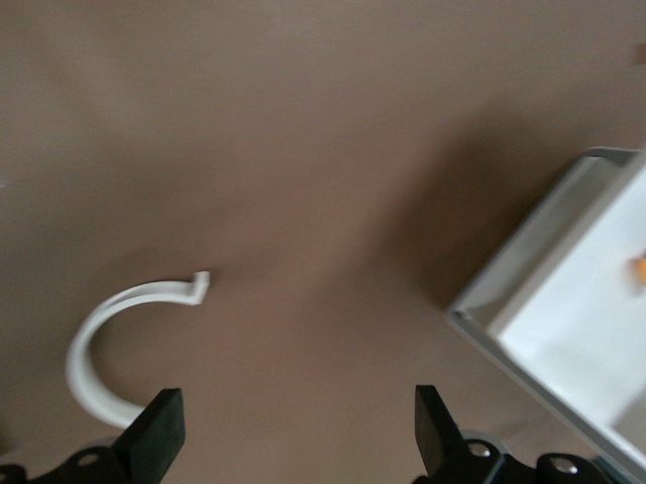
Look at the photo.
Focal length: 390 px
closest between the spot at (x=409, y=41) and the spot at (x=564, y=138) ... spot at (x=409, y=41)
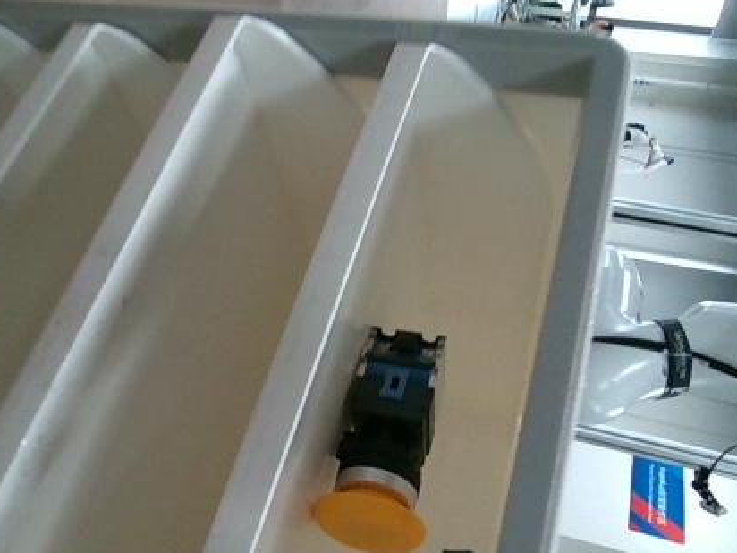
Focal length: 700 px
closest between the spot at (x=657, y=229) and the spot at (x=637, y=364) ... spot at (x=637, y=364)
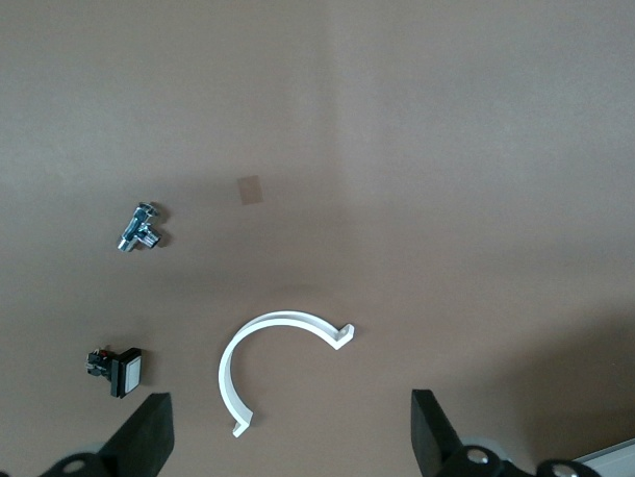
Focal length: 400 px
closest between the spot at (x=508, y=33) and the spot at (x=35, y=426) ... spot at (x=508, y=33)
